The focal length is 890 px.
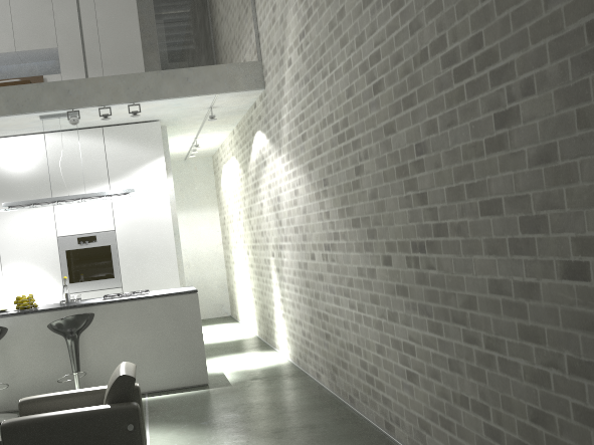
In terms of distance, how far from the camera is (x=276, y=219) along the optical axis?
32.3ft

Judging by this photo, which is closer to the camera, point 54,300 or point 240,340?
point 54,300

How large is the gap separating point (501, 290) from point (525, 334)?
0.26m

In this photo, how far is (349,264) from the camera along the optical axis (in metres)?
6.67

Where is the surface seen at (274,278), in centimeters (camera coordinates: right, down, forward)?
(-26, 67, 1051)

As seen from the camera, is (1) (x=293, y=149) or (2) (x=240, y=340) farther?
(2) (x=240, y=340)

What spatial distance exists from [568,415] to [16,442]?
324cm

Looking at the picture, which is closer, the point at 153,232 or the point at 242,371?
the point at 242,371

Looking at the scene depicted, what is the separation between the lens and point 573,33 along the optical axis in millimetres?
3078

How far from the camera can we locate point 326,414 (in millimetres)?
6981

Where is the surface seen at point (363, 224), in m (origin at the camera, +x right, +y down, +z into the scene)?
(0.45, 0.02, 6.12)

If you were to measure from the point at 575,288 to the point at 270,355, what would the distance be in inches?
302

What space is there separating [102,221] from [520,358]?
25.1 ft

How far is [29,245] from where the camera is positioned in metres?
10.5

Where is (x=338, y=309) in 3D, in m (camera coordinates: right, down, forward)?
(0.33, 0.71, 7.23)

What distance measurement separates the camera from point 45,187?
10.6m

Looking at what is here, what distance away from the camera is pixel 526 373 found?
376 centimetres

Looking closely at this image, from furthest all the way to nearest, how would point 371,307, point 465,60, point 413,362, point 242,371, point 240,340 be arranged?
1. point 240,340
2. point 242,371
3. point 371,307
4. point 413,362
5. point 465,60

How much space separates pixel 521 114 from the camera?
3.53m

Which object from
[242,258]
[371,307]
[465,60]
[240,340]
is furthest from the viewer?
[242,258]

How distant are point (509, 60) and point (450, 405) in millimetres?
1976

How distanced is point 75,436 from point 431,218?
2446 millimetres

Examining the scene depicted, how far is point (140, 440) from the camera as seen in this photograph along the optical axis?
17.3 feet
